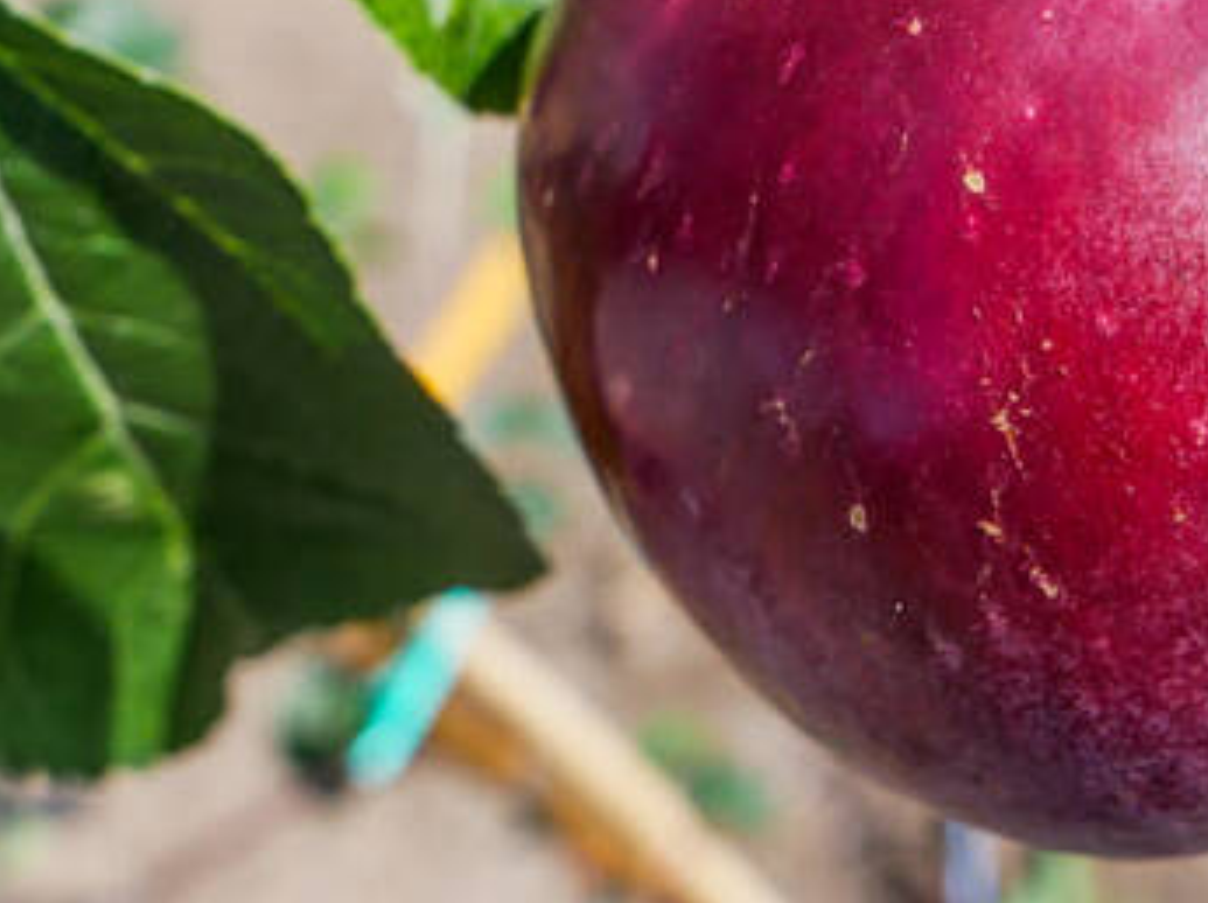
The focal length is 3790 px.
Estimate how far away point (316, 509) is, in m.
0.274
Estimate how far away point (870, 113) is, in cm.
22.8
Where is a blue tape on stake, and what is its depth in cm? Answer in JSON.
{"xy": [414, 691], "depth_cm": 70.7}
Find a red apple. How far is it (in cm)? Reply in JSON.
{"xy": [1164, 260], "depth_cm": 22.4}
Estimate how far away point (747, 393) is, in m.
0.234
